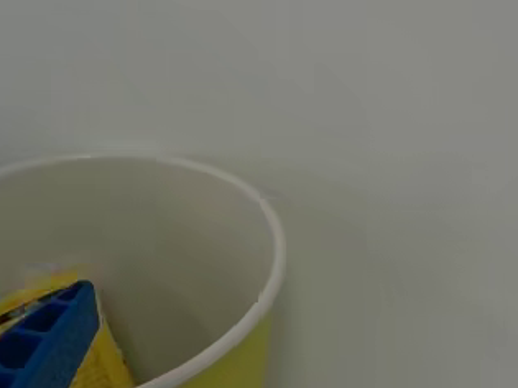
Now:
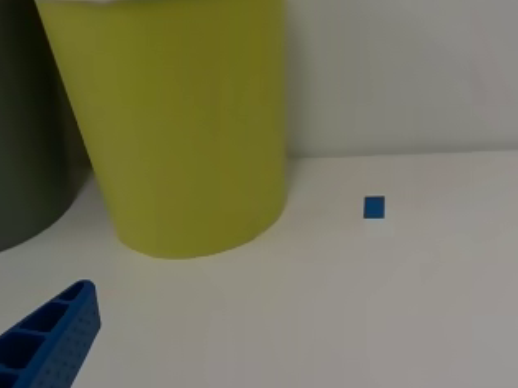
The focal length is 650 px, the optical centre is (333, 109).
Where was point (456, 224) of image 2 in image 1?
out of view
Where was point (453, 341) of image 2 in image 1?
out of view
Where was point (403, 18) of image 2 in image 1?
[439, 282]
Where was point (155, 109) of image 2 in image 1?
out of view
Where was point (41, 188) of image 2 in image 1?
out of view
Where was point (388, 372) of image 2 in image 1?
out of view
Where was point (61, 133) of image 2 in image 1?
out of view
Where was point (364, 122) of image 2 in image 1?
out of view
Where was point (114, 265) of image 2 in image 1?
out of view
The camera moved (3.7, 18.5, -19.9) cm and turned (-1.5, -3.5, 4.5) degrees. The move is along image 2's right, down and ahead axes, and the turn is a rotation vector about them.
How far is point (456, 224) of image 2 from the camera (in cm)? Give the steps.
Same point in image 1: out of view, so can't triangulate
Depth by eye ≈ 55.9 cm
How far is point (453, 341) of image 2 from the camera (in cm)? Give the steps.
Same point in image 1: out of view, so can't triangulate
Depth by eye ≈ 43.3 cm
